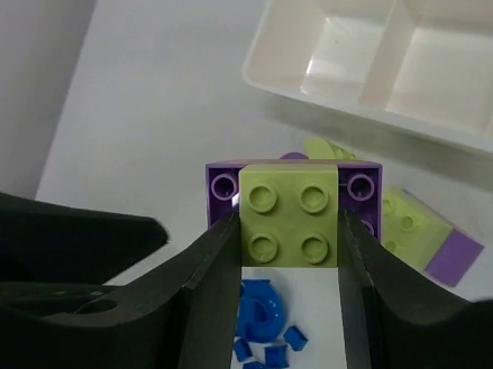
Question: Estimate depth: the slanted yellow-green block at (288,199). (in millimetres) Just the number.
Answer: 137

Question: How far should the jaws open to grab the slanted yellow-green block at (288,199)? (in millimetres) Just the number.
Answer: 30

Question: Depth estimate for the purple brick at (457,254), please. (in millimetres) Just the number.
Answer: 263

